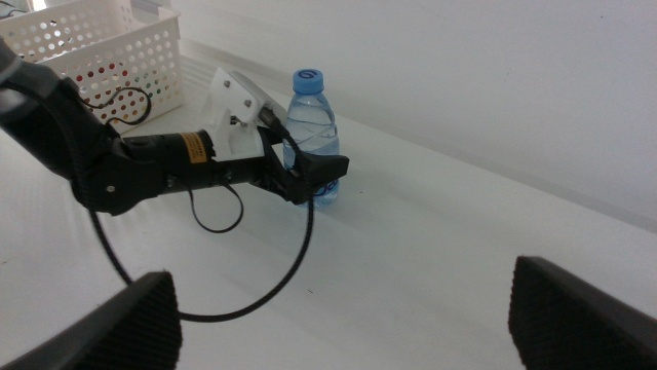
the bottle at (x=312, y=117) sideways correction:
Left by 23 millimeters
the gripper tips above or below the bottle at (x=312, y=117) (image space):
Below
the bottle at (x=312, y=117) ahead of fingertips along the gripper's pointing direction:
391 millimeters
